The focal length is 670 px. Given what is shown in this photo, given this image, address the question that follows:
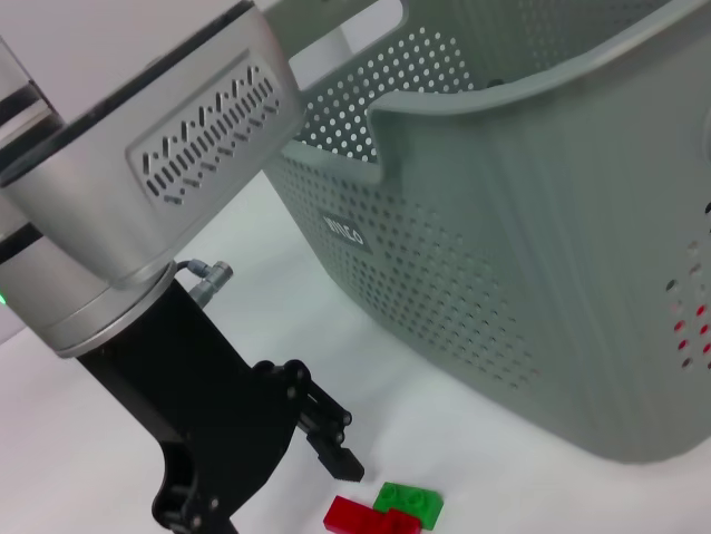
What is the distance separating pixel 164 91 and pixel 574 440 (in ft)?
0.77

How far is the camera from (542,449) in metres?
0.34

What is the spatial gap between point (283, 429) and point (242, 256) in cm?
37.1

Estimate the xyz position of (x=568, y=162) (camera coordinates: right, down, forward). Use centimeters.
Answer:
(6.4, -3.1, 20.3)

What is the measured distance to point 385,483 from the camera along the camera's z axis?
0.35 meters

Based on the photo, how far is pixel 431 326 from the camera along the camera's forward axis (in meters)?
0.35

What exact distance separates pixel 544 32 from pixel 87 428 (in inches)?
18.30

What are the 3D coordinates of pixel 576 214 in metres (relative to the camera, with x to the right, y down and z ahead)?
(0.070, -0.017, 0.214)

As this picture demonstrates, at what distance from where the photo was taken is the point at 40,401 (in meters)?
0.60

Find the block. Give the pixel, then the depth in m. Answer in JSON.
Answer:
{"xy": [386, 513], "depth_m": 0.334}

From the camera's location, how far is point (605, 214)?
21.5 cm

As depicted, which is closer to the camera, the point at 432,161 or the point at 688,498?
the point at 432,161

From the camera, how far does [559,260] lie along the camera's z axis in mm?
228

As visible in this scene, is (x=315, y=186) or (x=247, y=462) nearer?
(x=247, y=462)

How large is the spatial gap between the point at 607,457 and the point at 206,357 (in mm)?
182

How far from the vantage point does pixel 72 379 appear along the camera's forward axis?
606 millimetres

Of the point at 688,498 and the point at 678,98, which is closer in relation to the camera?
the point at 678,98

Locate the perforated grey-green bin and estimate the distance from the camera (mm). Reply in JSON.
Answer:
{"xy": [535, 278], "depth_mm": 241}

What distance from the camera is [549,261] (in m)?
0.23
